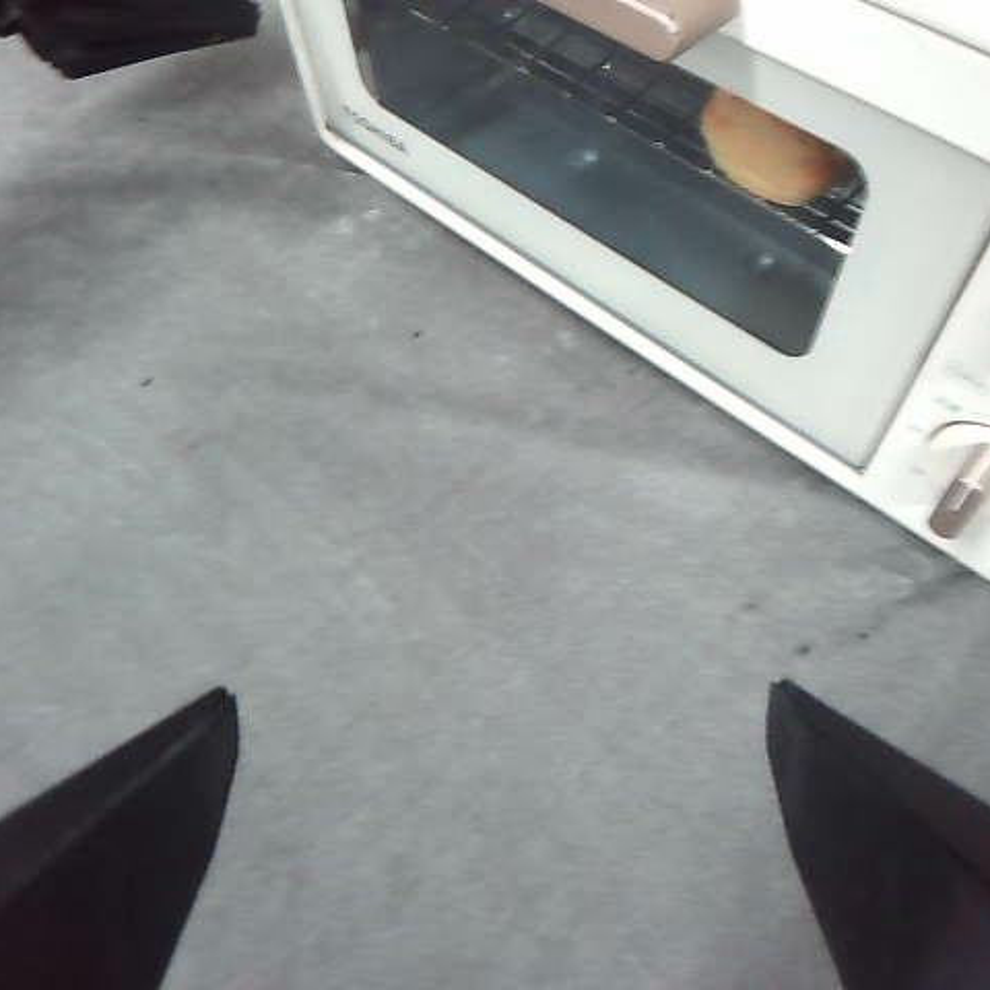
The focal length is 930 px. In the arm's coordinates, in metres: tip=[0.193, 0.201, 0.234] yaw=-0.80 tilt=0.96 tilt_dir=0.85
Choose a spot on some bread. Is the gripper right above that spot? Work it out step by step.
Bread: pixel (776, 159)
Spot straight below the gripper: (567, 948)
Offset right in the image ~ 0.079 m
Offset up in the image ~ 0.216 m
Image right, in the arm's axes = (cos(yaw), sin(yaw)) = (cos(-0.80), sin(-0.80)) = (0.697, -0.717)
Image up, in the arm's axes = (-sin(yaw), cos(yaw)) = (0.717, 0.697)
Move = offset right * image right + offset up * image up = 0.079 * (0.697, -0.717) + 0.216 * (0.717, 0.697) = (0.210, 0.094) m
Target = tip + move = (0.193, 0.201) + (0.210, 0.094) = (0.403, 0.295) m
Length of the move = sqrt(0.210**2 + 0.094**2) = 0.230 m
Lined up (within 0.02 m)? 0.230 >= 0.02, so no
